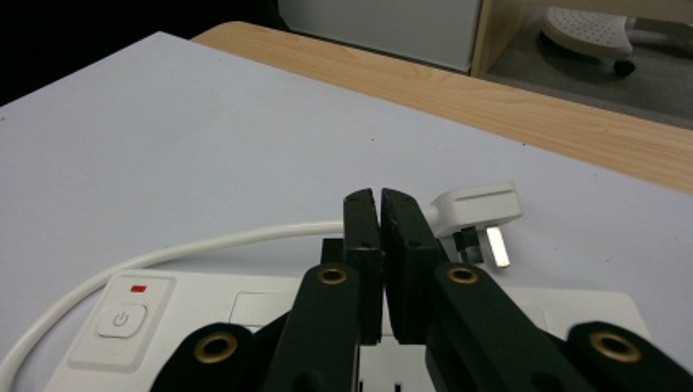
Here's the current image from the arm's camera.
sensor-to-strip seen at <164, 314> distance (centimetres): 14.1
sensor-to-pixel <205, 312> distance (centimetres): 13.9
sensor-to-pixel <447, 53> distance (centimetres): 127.7
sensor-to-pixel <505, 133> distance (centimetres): 26.5
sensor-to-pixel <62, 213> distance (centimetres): 21.9
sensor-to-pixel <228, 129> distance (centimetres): 26.2
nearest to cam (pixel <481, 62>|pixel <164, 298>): pixel <164, 298>
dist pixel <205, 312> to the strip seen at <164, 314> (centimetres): 1.7
